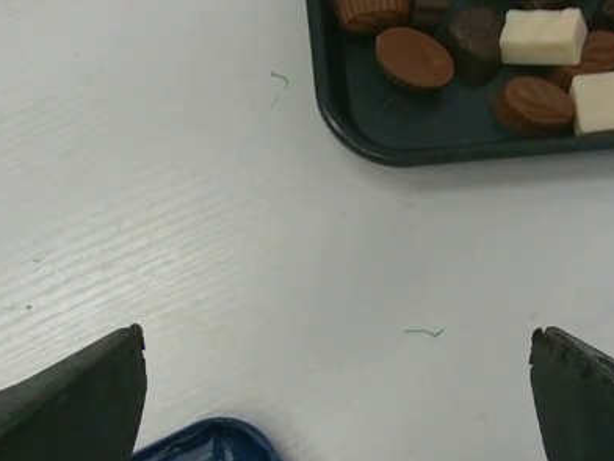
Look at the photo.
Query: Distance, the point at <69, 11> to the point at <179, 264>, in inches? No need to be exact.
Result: Just about 5 inches.
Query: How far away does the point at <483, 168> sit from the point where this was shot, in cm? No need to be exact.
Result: I'd estimate 31 centimeters.
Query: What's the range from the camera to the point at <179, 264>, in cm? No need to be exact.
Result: The point at <179, 264> sits about 30 centimeters away.
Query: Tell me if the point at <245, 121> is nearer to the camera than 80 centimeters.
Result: Yes.
